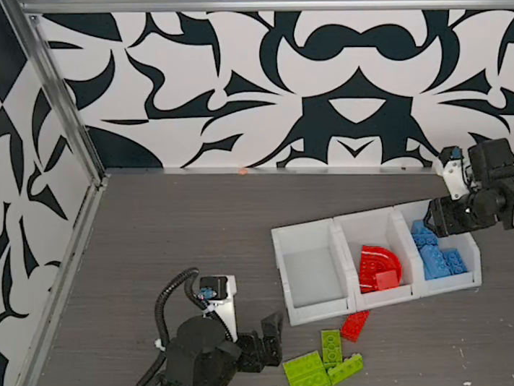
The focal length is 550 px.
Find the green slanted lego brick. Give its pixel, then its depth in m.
(351, 367), 0.929 m
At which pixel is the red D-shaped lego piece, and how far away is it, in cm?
(378, 268), 103.8 cm
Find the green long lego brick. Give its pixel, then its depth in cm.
(331, 339), 94.8 cm
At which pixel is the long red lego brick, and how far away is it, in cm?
(352, 328), 97.8 cm
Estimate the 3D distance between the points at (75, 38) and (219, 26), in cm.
27.6
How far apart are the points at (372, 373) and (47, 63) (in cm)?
83.5
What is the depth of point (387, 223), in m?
1.08
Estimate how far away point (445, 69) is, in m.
1.09
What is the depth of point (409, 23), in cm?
102.6
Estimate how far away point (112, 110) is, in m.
1.16
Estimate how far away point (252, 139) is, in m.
1.22
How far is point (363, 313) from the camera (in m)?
0.98
